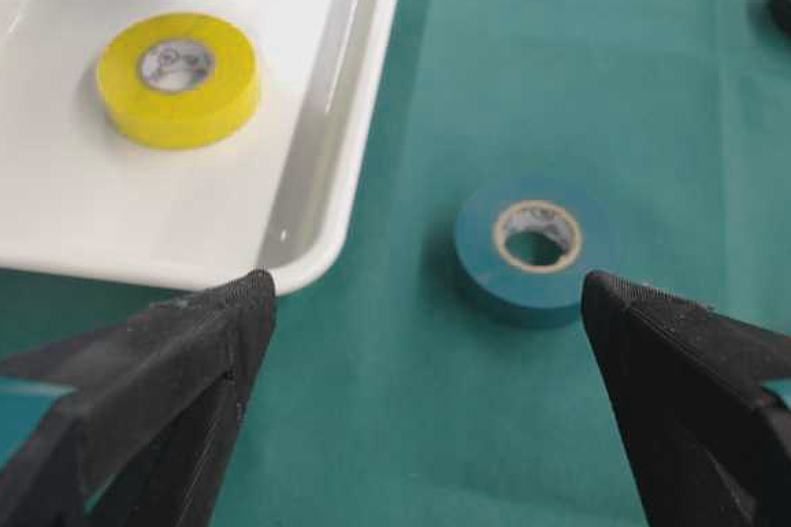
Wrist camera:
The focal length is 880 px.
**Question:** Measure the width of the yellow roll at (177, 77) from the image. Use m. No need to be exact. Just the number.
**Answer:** 0.08

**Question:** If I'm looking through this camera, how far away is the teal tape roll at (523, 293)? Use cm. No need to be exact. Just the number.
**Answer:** 36

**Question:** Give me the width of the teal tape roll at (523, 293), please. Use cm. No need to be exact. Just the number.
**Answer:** 7

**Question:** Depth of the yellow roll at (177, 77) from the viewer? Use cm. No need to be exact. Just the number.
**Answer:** 42

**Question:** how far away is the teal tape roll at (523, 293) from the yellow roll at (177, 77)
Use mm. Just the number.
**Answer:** 200

